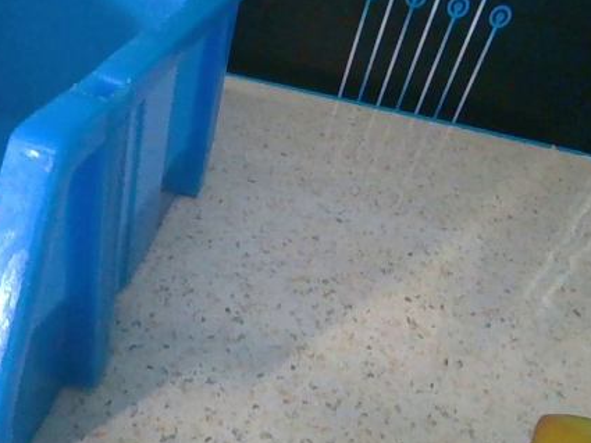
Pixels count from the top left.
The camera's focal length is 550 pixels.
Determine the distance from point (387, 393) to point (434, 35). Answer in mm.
about 356 millimeters
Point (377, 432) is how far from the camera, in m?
about 0.204 meters
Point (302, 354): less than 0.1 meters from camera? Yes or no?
no
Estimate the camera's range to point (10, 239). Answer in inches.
about 4.1 inches
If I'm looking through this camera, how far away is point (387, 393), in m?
about 0.221 meters
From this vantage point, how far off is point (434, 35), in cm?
about 48.2 centimeters
